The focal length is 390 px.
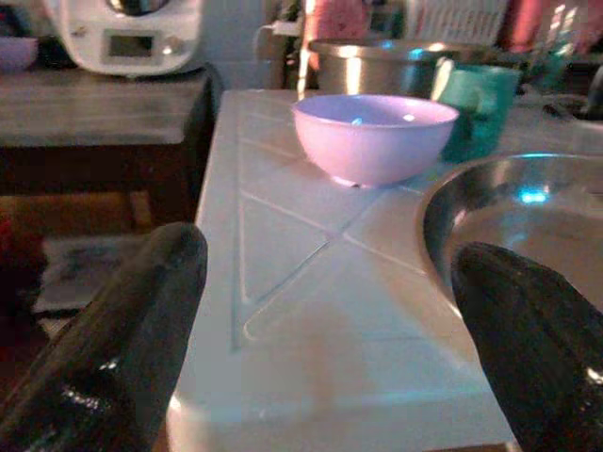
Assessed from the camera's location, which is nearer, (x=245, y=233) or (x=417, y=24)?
(x=245, y=233)

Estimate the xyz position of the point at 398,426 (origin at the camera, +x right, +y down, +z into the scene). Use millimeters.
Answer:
(41, 90, 172)

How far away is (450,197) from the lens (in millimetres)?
267

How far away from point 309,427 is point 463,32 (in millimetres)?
866

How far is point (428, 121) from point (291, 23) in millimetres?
586

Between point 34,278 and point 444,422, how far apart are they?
46.54 inches

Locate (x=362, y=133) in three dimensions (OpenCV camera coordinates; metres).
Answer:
(0.042, -0.069, 0.288)

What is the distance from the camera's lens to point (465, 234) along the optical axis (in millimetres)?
263

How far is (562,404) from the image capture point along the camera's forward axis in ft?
0.201

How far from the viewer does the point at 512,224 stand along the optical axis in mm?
264

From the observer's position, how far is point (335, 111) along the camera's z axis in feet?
1.296

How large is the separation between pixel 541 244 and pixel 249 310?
0.189 m

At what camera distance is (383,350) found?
183 mm

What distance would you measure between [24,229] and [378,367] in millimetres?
1110

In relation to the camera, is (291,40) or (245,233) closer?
(245,233)

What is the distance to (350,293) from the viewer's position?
8.66 inches

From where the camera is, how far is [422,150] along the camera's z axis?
30.0cm

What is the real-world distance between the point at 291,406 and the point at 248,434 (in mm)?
23

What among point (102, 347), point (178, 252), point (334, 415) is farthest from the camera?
point (334, 415)

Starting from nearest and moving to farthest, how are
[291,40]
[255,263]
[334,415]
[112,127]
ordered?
[334,415], [255,263], [112,127], [291,40]

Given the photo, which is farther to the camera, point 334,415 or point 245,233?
point 245,233

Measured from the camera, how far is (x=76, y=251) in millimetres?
1007

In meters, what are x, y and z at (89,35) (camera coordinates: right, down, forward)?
(-0.440, -0.384, 0.774)
